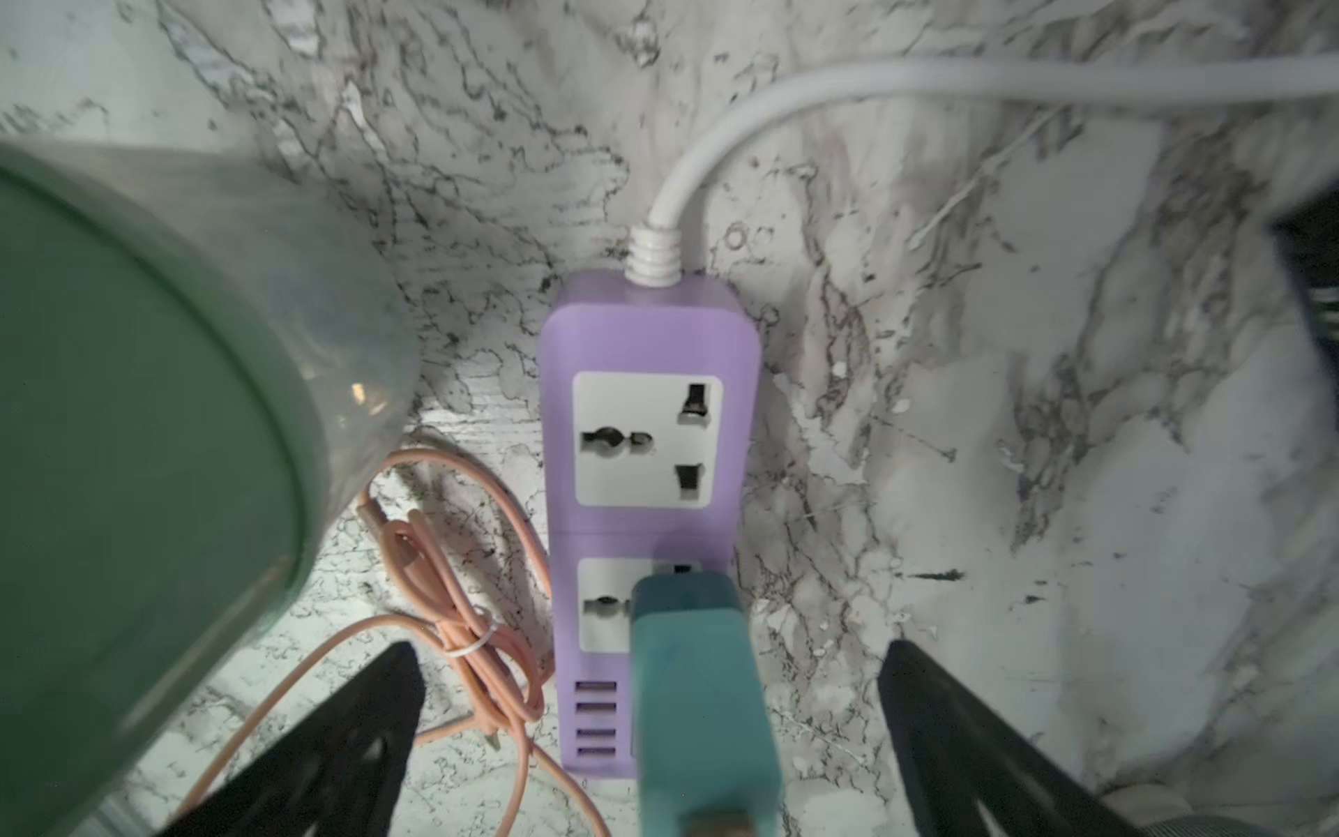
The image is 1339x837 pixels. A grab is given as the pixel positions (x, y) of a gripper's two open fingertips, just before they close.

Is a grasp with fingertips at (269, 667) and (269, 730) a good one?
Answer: No

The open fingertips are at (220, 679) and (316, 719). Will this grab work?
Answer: Yes

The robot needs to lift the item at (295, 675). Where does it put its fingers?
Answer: [[254, 664], [317, 698]]

